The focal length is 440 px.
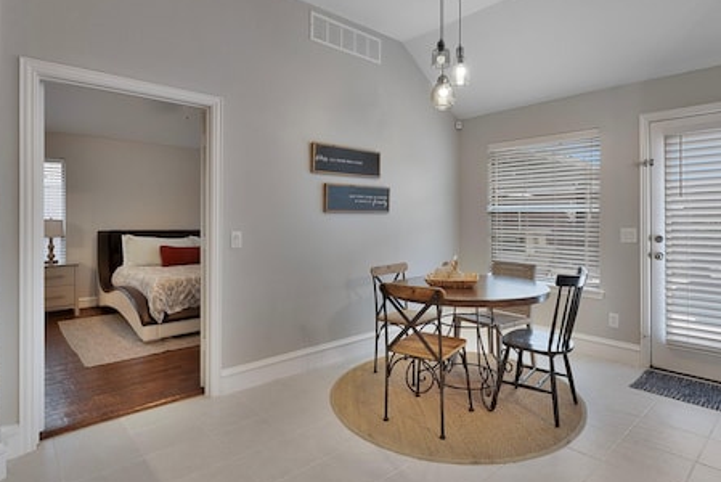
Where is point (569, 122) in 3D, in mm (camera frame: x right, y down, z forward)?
(1994, -1125, 3958)

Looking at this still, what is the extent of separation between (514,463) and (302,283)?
79.7 inches

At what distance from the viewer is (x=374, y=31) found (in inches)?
155

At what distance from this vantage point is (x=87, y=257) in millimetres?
6149

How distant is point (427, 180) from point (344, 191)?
3.83 ft

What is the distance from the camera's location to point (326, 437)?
2.61 m

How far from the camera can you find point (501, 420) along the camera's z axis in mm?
2718

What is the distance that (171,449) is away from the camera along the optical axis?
8.39 feet

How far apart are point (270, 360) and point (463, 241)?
2543mm

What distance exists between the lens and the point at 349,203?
12.7ft

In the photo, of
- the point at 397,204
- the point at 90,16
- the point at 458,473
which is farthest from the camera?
the point at 397,204

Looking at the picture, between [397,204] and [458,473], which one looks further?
[397,204]

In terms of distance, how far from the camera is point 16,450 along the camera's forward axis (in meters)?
2.51

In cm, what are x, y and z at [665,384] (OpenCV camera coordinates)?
(230, 108, 317)

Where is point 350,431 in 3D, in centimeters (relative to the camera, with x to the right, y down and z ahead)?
(-4, 111, 267)

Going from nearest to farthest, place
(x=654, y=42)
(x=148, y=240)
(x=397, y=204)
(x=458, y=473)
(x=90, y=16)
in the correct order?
(x=458, y=473) < (x=90, y=16) < (x=654, y=42) < (x=397, y=204) < (x=148, y=240)

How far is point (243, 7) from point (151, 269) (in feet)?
11.0

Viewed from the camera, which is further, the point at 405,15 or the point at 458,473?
the point at 405,15

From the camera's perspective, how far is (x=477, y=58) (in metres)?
3.93

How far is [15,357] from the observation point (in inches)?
99.1

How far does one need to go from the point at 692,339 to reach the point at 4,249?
14.9 feet

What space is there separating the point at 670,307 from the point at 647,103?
170 cm
